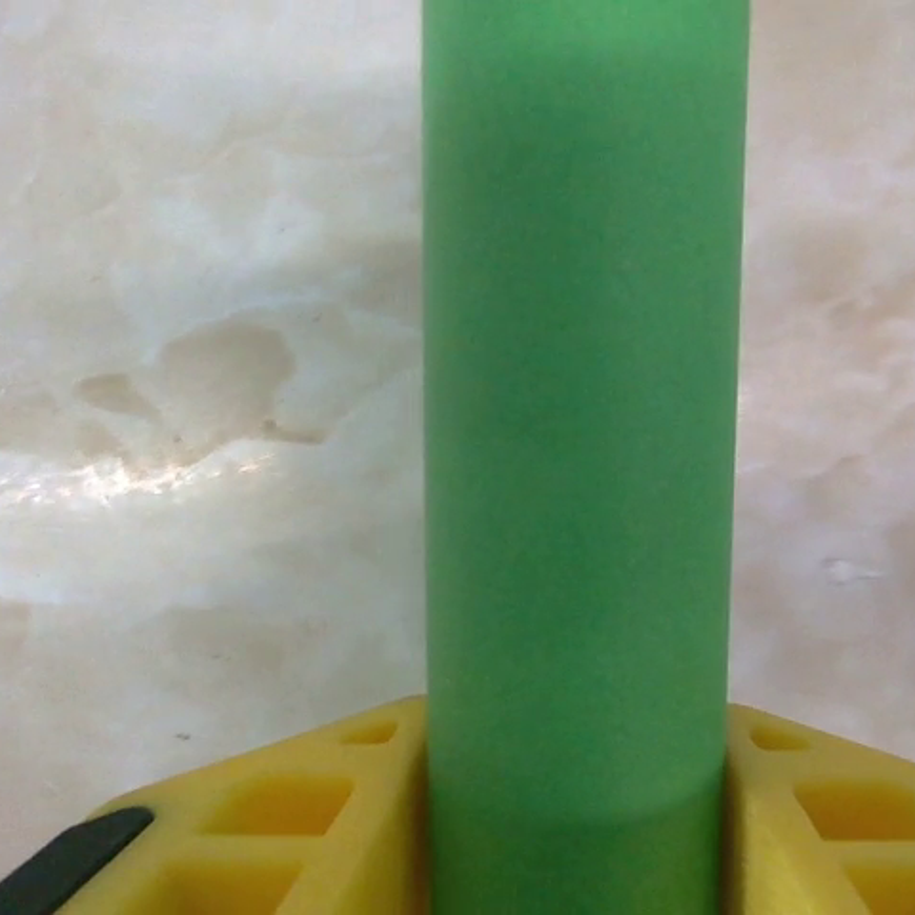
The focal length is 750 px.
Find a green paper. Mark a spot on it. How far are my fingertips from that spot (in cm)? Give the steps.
Where the fingertips would meet: pixel (575, 737), depth ~ 9.4 cm
Green paper: pixel (584, 122), depth ~ 6.0 cm
Forward = object depth - fingertip depth = 6.0 - 9.4 = -3.4 cm
Right of the fingertips ~ 0.0 cm
Down from the fingertips ~ -6.2 cm
Straight-line distance = sqrt(forward**2 + right**2 + down**2) = sqrt((-3.4)**2 + 0.0**2 + (-6.2)**2) = 7.1 cm
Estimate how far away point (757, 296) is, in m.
0.186
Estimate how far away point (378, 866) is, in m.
0.063
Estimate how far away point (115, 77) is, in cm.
14.3
